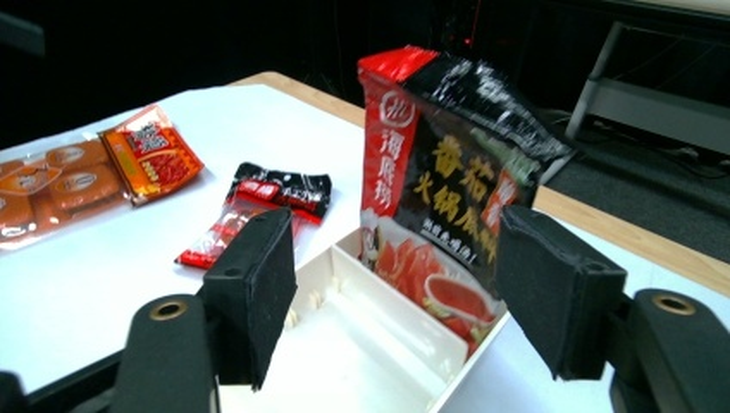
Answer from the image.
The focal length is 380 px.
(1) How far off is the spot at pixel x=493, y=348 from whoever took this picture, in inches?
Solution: 11.6 in.
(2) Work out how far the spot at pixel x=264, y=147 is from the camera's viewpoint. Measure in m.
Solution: 0.509 m.
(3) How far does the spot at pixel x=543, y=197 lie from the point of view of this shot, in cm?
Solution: 46.6 cm.
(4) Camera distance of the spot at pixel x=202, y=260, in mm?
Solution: 337 mm.
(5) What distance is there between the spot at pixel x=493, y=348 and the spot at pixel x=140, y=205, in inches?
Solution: 15.2 in.
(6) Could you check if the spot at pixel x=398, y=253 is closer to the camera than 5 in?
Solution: No.
